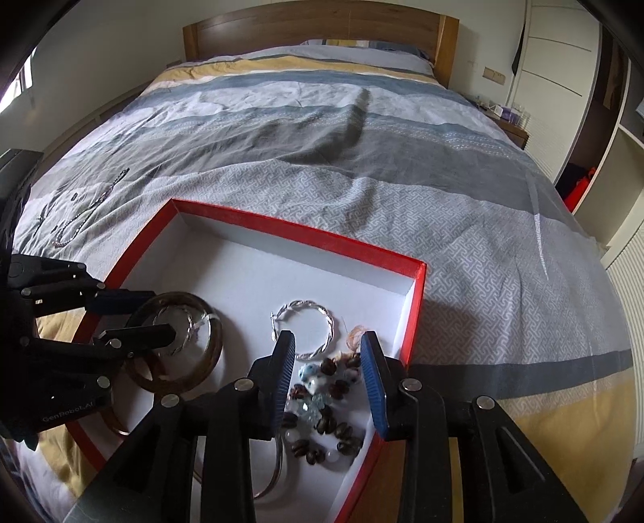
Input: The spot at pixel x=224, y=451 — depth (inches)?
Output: 2 in.
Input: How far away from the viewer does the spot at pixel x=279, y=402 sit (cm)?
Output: 7 cm.
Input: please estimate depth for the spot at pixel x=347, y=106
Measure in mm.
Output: 387 mm.
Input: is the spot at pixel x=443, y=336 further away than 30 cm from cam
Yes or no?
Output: No.
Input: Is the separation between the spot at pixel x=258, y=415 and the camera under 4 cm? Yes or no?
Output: No.
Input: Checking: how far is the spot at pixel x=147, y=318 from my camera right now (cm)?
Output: 15 cm.
